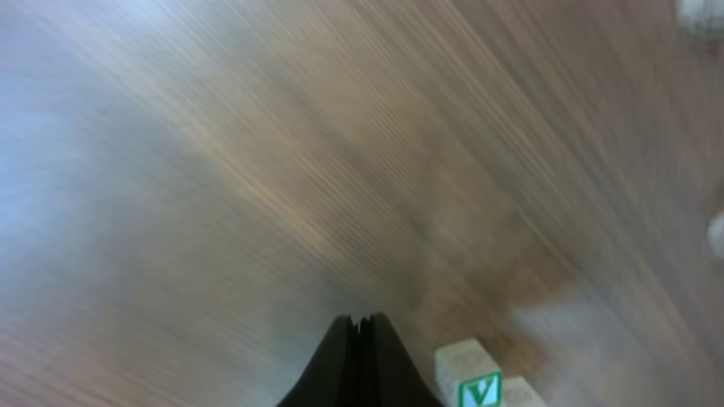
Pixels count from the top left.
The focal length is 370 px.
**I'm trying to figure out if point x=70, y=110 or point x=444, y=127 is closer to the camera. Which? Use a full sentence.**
From the camera's viewpoint, the closer of point x=70, y=110 and point x=444, y=127 is point x=70, y=110.

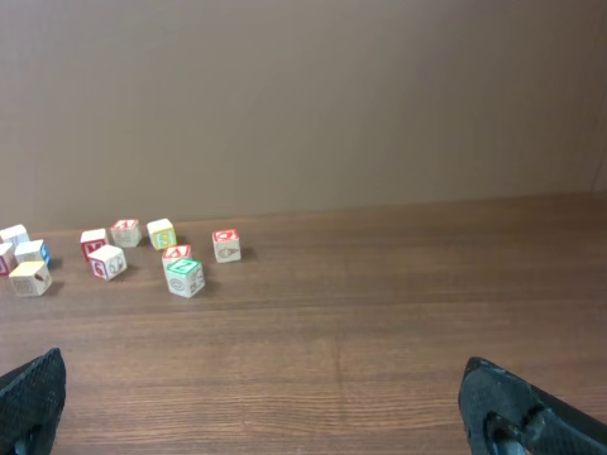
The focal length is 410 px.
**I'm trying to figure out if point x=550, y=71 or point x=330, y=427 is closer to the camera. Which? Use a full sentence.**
From the camera's viewpoint, the closer of point x=550, y=71 and point x=330, y=427 is point x=330, y=427.

